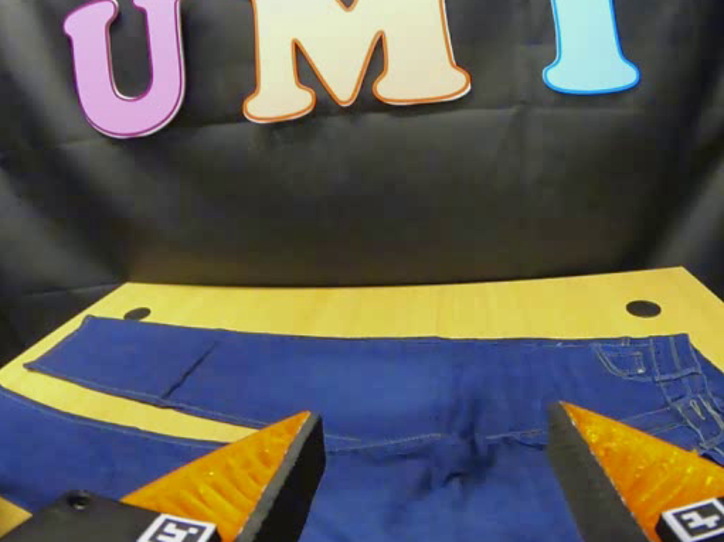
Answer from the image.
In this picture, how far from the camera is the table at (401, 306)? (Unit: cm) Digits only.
72.0
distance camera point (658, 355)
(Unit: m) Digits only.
0.458
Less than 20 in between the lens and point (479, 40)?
no
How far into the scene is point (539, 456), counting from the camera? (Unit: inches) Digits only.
14.5
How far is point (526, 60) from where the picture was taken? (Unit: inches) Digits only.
25.0
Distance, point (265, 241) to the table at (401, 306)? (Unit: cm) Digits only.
28.0
